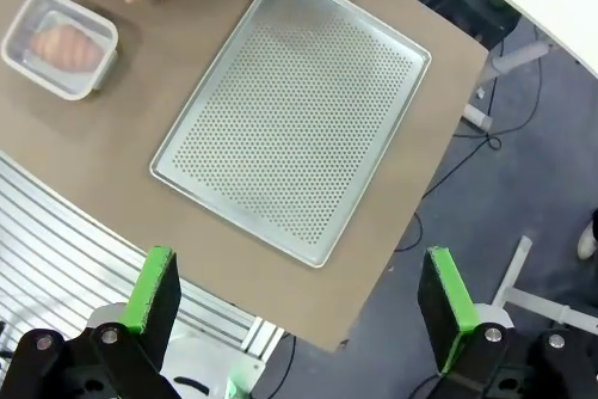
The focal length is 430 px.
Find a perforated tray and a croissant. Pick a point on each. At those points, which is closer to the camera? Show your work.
Perforated tray: at (282, 133), depth ≈ 67.0 cm
Croissant: at (65, 47), depth ≈ 59.5 cm
Comparison: 59.5 < 67.0
Closer: croissant
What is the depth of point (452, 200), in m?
1.612
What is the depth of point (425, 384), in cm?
154.8
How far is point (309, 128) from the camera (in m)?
0.677
